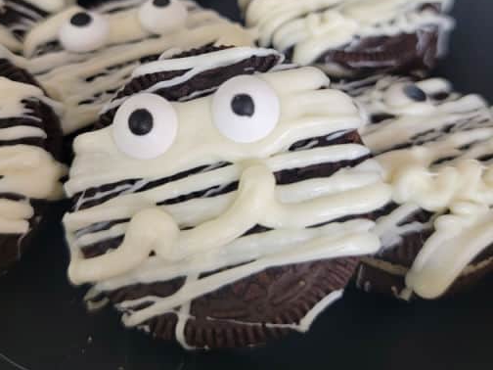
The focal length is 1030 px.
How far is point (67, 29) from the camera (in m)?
0.189
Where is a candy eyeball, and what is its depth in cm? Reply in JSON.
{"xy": [246, 109], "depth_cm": 14.8}
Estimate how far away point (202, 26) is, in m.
0.190
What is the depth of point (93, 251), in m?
0.153
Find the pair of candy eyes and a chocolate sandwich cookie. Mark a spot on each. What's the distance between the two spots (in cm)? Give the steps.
Pair of candy eyes: at (227, 109), depth ≈ 14.9 cm
Chocolate sandwich cookie: at (223, 200), depth ≈ 15.1 cm
Offset across the image ≈ 1.3 cm
Depth offset = 15.1 − 14.9 = 0.2 cm
Total distance = √(offset across the image² + depth offset²) = √(1.3² + 0.2²) = 1.3 cm
